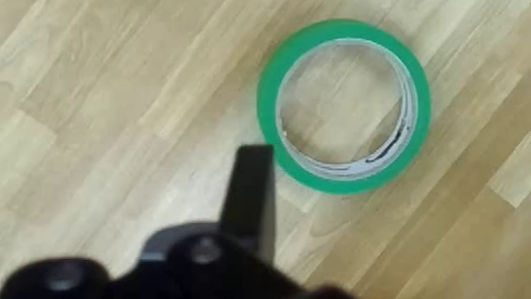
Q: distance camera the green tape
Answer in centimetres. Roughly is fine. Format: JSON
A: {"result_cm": 46}
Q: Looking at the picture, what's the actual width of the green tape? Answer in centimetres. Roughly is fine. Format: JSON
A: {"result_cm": 10}
